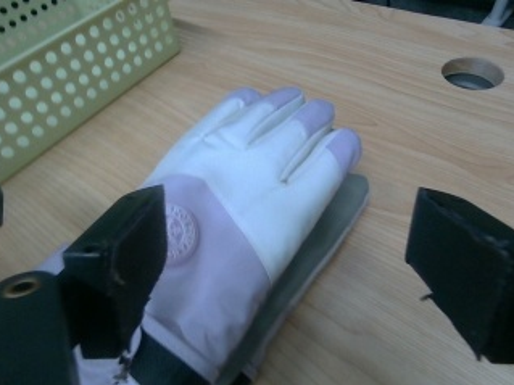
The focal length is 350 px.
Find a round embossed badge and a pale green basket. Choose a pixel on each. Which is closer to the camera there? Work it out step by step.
Round embossed badge: pixel (182, 229), depth ≈ 16.3 cm
Pale green basket: pixel (23, 63), depth ≈ 26.9 cm
Comparison: 16.3 < 26.9
Closer to the camera: round embossed badge
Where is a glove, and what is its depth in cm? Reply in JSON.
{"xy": [252, 173], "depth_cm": 17.9}
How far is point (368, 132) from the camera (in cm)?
28.4
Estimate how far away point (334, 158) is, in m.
0.184
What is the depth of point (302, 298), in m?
0.207
